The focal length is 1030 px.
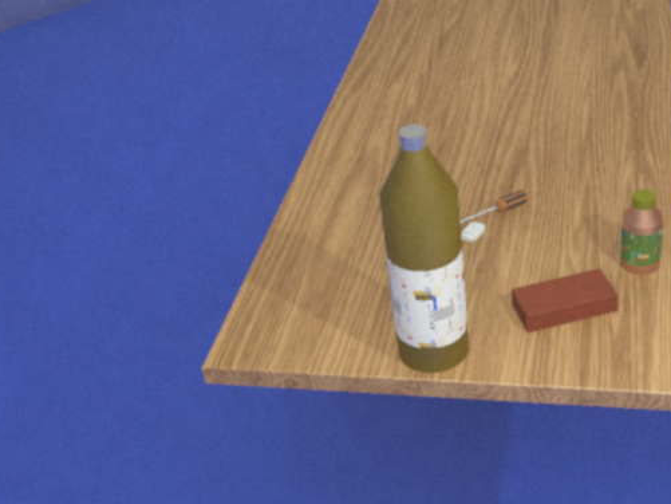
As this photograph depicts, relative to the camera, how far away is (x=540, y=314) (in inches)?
49.53

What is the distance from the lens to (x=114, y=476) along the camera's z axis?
2207 millimetres

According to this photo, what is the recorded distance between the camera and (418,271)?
1149 millimetres

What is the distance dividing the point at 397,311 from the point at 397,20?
1030mm

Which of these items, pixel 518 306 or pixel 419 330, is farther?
pixel 518 306

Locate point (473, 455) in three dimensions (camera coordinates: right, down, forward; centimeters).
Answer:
(28.5, 42.0, 211.1)

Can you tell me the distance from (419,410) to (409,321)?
1071mm

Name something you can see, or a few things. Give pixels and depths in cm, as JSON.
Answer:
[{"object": "box", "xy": [564, 300], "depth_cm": 127.0}, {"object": "bottle", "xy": [642, 235], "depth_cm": 129.6}, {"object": "screwdriver", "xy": [505, 204], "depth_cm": 147.9}]

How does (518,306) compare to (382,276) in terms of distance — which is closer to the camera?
(518,306)

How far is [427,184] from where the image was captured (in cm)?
109.9

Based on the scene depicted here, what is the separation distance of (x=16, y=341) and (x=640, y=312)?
1.79 metres

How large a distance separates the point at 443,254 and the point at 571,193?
1.454 ft

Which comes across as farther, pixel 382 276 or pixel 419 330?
pixel 382 276

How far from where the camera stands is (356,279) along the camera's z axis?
1.41 m

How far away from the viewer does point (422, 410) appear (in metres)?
2.23

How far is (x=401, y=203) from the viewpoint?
1.11 m

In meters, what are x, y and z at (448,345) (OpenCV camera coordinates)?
(0.134, 0.111, 1.217)

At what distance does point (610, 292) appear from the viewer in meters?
1.27
